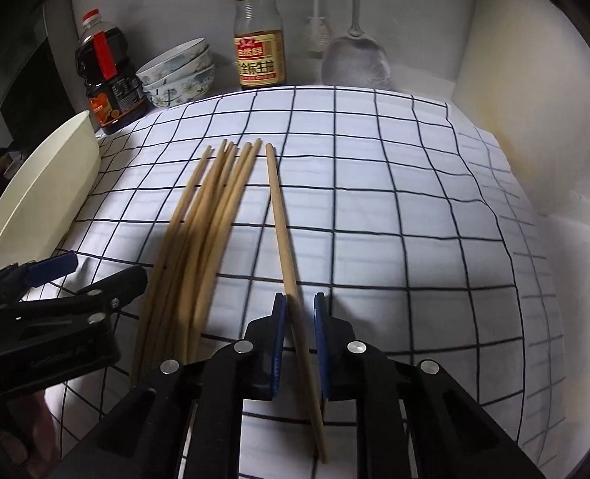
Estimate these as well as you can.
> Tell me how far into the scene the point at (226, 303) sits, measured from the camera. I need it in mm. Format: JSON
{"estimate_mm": 131}
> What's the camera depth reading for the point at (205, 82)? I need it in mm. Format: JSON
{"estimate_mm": 271}
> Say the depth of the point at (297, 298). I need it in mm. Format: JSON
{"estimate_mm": 131}
